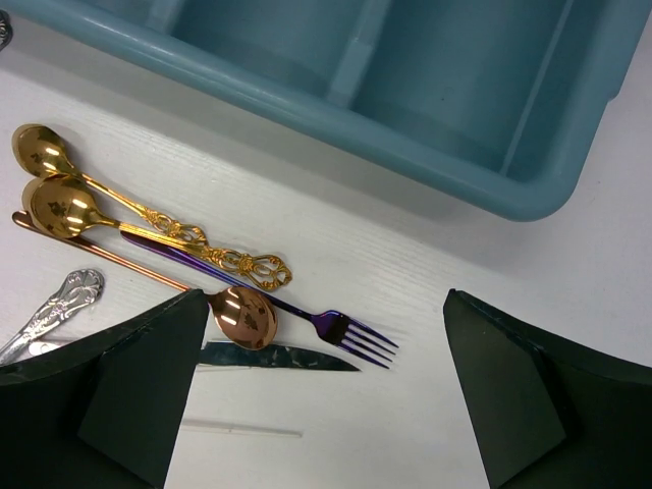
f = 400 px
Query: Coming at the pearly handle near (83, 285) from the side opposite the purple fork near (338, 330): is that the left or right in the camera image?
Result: left
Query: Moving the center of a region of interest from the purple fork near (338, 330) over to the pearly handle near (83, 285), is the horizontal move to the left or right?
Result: left
